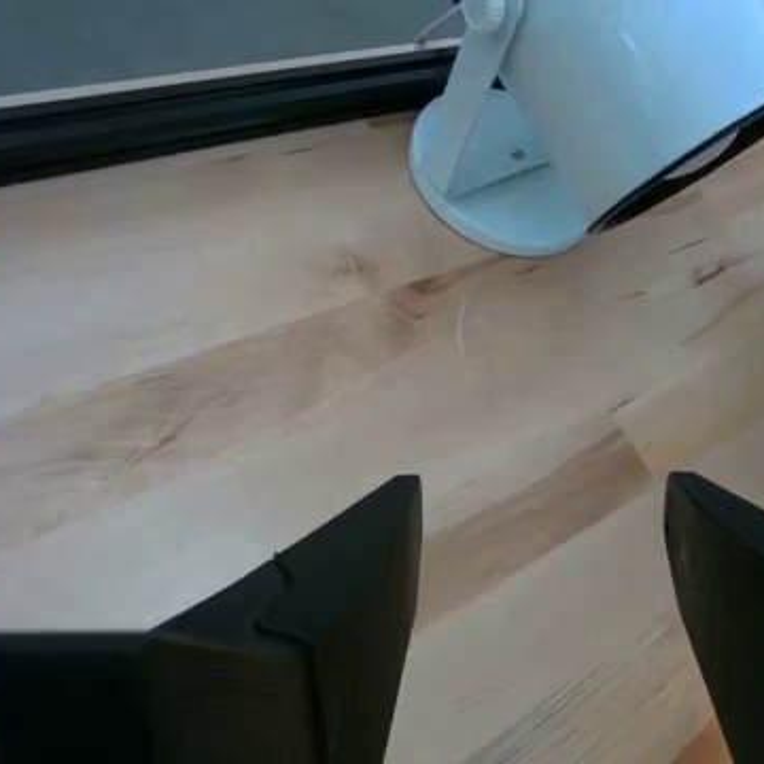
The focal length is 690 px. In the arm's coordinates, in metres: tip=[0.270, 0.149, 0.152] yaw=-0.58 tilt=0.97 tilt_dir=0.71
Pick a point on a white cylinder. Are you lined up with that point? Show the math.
White cylinder: pixel (639, 77)
Going straight down, the gripper lands at: (347, 675)
Error right in the image: about 0.050 m
Error up in the image: about 0.166 m
Image right, in the arm's axes = (cos(yaw), sin(yaw)) = (cos(-0.58), sin(-0.58)) = (0.836, -0.548)
Image up, in the arm's axes = (-sin(yaw), cos(yaw)) = (0.548, 0.836)
Move = error right * image right + error up * image up = 0.050 * (0.836, -0.548) + 0.166 * (0.548, 0.836) = (0.133, 0.111) m
New position = tip + move = (0.270, 0.149) + (0.133, 0.111) = (0.403, 0.260) m
Length of the move = sqrt(0.133^2 + 0.111^2) = 0.173 m
Lined up (within 0.02 m)? 0.173 >= 0.02, so no
